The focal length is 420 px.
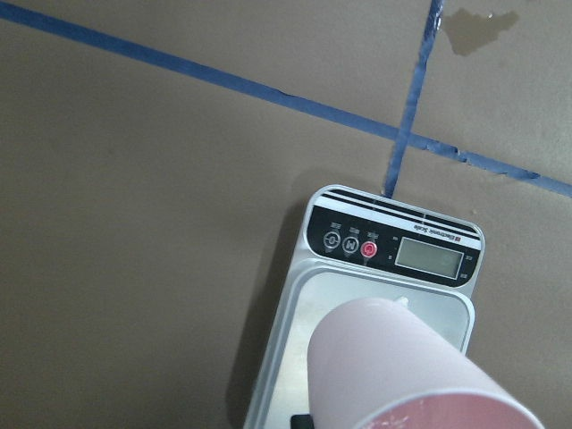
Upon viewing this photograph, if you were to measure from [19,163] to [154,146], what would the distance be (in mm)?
82

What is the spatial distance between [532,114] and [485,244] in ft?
0.376

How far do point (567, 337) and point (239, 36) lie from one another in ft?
1.266

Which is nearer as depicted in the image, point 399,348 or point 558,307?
point 399,348

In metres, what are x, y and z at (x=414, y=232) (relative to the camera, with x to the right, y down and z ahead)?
(0.094, 0.012, 0.307)

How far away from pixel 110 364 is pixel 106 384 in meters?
0.015

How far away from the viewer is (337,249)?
294 mm

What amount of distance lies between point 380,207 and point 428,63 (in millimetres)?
120

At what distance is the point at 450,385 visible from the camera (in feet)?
0.434

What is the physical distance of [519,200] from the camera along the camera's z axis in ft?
1.153

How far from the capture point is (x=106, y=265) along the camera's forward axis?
10.95 inches

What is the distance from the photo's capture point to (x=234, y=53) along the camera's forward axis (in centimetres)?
28.3

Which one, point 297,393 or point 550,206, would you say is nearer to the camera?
point 297,393

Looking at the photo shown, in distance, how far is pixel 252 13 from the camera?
0.283 metres

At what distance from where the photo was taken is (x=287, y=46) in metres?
0.291

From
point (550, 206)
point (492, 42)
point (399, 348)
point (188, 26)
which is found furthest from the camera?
point (550, 206)

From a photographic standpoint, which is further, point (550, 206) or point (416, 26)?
point (550, 206)

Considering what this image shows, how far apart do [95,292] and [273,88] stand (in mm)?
185

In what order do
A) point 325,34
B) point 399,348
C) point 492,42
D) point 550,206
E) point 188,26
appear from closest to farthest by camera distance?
point 399,348
point 188,26
point 325,34
point 492,42
point 550,206

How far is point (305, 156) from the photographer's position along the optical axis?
302mm

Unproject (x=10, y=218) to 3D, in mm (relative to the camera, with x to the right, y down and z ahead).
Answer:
(-174, 1, 262)

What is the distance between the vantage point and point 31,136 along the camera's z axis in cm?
25.9

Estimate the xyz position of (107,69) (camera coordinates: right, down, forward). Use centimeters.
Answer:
(-11.4, -9.5, 26.6)
